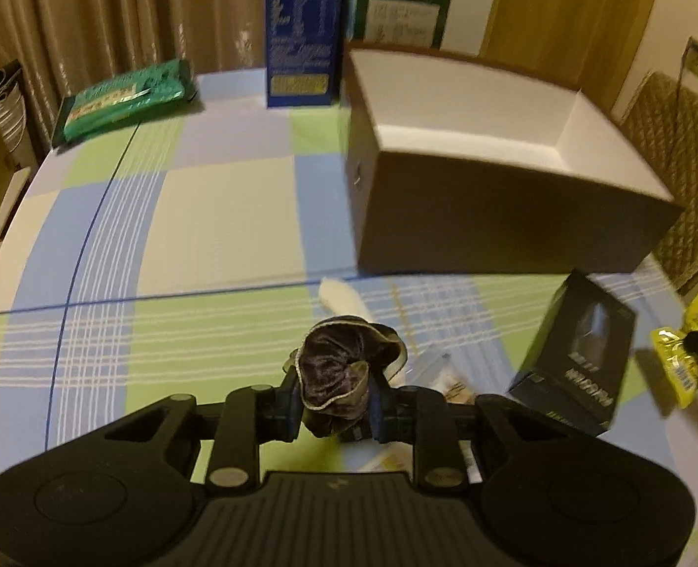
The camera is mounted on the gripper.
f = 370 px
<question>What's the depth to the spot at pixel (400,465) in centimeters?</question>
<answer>21 centimeters</answer>
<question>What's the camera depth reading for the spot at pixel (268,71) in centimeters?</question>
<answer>41 centimeters</answer>
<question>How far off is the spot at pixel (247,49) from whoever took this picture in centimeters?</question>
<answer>117 centimeters</answer>
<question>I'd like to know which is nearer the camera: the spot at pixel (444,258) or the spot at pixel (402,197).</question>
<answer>the spot at pixel (402,197)</answer>
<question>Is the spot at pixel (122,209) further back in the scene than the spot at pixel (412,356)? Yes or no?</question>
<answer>yes</answer>
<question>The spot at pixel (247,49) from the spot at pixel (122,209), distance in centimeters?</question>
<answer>119 centimeters</answer>
